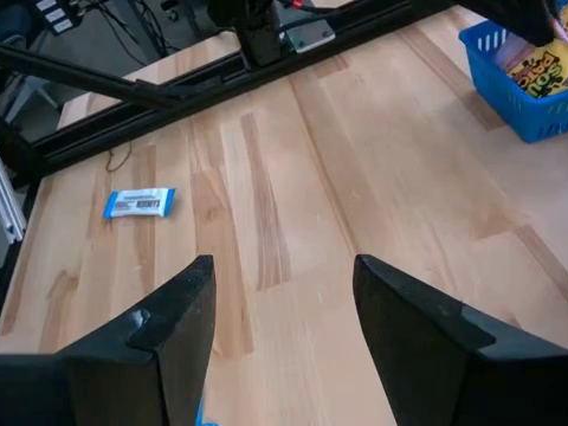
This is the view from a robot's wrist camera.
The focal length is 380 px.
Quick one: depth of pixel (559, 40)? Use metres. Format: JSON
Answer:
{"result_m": 0.294}
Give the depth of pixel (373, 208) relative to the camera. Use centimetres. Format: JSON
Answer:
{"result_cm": 33.4}
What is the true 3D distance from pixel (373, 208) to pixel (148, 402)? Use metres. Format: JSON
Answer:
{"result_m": 0.299}
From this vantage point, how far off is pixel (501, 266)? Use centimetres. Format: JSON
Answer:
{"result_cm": 27.6}
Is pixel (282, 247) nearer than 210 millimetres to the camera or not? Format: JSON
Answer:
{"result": false}
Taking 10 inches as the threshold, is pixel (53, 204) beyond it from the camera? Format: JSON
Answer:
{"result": true}
